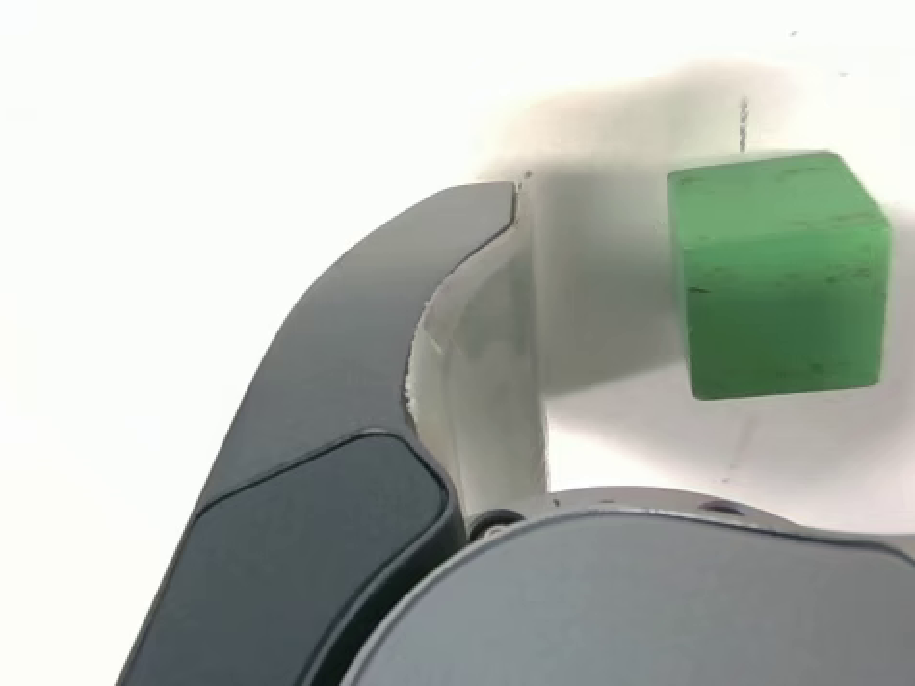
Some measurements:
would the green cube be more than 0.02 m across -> Yes.
